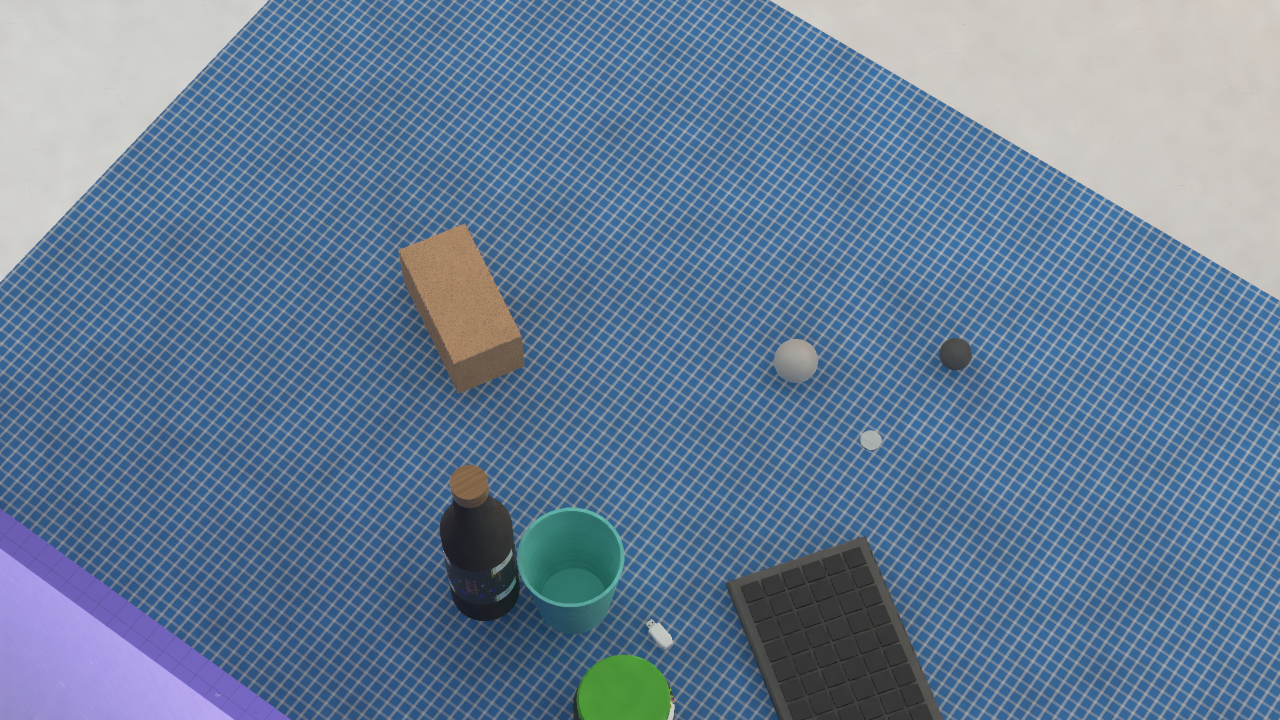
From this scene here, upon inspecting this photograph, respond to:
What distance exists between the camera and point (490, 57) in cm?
240.7

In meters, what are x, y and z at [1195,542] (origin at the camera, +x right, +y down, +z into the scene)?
(0.489, 0.161, 2.179)

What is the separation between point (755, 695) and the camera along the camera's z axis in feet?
6.94

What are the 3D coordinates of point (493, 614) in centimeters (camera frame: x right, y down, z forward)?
(-12.6, 22.0, 213.5)

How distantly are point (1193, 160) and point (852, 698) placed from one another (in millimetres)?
1418

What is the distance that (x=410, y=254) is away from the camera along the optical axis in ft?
7.34

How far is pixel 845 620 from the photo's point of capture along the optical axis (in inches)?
83.91

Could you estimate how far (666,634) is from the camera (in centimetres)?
213.2

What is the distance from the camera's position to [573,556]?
2147 millimetres

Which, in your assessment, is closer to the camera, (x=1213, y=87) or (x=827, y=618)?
(x=827, y=618)

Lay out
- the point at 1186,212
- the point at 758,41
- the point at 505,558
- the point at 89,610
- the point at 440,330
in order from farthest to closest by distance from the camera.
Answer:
the point at 1186,212 → the point at 758,41 → the point at 440,330 → the point at 505,558 → the point at 89,610

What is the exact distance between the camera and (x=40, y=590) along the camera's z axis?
1.56 m

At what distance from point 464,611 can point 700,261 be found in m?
0.41

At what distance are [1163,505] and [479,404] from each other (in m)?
0.62

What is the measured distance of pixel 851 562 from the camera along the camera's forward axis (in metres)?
2.15

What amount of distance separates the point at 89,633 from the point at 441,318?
693 millimetres

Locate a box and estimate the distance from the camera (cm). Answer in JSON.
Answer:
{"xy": [461, 308], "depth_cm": 221.4}

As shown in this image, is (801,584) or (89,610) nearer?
(89,610)

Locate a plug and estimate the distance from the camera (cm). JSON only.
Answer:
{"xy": [659, 634], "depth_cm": 213.2}
